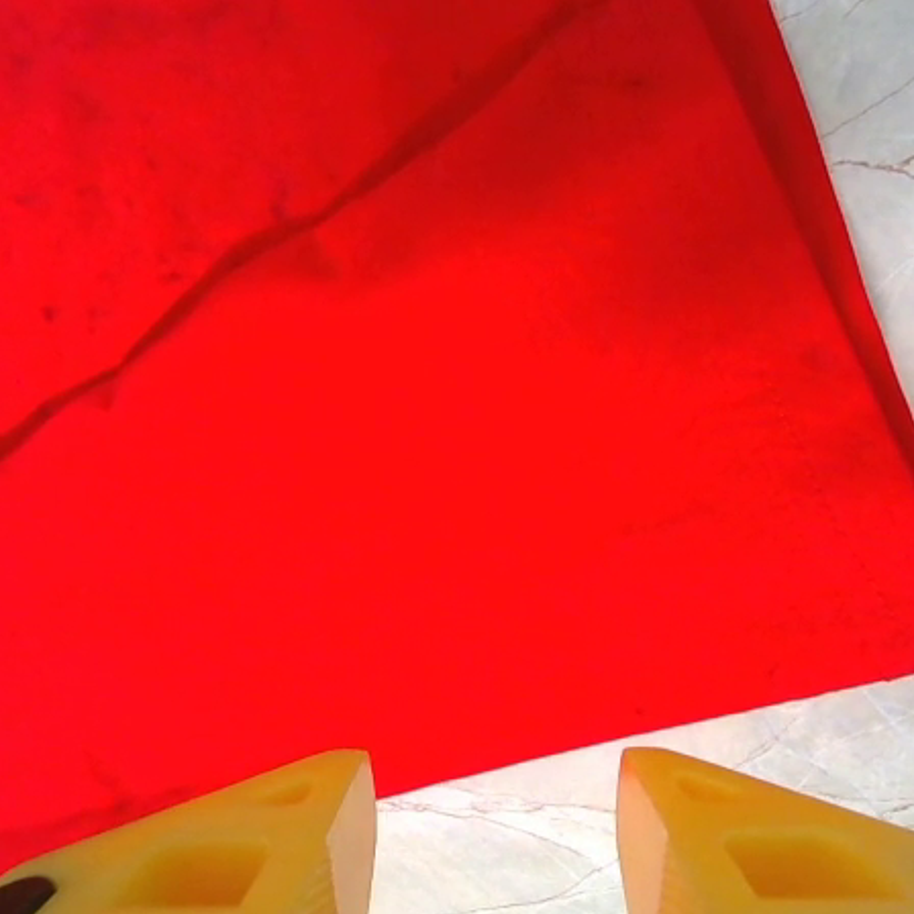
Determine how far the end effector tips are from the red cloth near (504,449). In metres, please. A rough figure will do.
0.08 m
